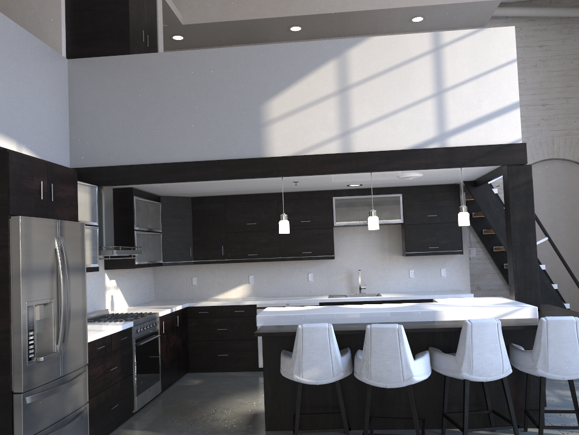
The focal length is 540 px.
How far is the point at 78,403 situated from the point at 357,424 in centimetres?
217

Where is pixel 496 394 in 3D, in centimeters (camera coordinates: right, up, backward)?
(167, -142, -428)

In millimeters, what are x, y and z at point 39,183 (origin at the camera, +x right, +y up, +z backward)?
(-1709, 229, -3682)

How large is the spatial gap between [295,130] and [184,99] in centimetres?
114

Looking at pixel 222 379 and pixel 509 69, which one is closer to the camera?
pixel 509 69

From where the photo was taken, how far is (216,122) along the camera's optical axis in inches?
206

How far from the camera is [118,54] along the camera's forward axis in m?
5.43

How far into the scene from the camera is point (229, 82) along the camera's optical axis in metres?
5.25

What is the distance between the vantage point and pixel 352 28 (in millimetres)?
7654

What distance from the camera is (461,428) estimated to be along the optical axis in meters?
3.79

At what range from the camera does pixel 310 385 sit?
14.5 ft

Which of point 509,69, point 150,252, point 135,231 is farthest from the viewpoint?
point 150,252

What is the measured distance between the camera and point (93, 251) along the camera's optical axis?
502 centimetres

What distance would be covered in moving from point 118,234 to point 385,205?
333cm

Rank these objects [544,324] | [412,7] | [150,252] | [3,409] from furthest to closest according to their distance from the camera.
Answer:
1. [412,7]
2. [150,252]
3. [544,324]
4. [3,409]

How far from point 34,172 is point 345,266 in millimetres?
4556

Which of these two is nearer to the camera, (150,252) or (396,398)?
(396,398)

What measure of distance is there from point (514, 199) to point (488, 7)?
3.48 meters

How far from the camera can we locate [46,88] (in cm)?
500

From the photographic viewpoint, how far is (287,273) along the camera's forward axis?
740cm

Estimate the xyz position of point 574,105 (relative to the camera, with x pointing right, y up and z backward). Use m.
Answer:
(4.02, 1.58, -7.56)

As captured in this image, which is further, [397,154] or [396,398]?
[397,154]

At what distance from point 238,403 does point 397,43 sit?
150 inches
